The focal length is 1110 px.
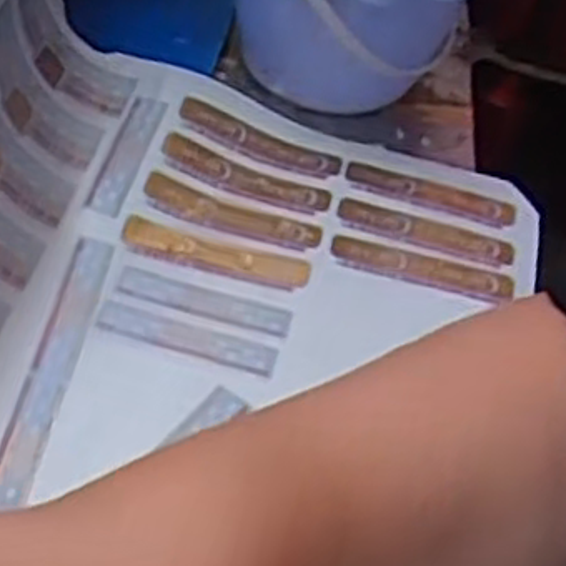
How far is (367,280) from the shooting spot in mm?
553

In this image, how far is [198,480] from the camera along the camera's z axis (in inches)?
10.29

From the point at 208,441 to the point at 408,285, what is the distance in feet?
0.954

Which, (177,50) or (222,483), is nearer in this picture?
(222,483)

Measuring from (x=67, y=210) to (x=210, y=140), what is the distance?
9.4cm

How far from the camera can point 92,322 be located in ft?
1.636

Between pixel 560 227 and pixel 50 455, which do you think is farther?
pixel 560 227

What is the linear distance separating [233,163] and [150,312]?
0.115 metres

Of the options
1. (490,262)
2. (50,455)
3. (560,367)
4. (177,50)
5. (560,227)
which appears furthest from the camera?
(560,227)

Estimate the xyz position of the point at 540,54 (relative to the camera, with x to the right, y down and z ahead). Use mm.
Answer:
(299, -267, 1320)

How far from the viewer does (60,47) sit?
1.920 ft

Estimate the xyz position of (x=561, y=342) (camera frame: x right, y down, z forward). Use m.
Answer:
(0.083, 0.018, 0.338)

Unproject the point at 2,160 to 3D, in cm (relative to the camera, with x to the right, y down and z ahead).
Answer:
(-13.3, -5.8, 52.1)

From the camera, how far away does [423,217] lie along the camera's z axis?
0.594m

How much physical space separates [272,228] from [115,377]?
126mm

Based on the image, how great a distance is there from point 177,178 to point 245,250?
5.4cm

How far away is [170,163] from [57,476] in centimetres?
19.2

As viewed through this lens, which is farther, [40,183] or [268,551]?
[40,183]

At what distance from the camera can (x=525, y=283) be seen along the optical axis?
0.578 meters

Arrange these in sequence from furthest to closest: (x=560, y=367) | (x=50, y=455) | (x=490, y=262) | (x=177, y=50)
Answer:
(x=177, y=50), (x=490, y=262), (x=50, y=455), (x=560, y=367)

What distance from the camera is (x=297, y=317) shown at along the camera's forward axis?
0.531m

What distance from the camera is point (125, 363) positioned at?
1.600ft

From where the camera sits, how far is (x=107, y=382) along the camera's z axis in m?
0.477
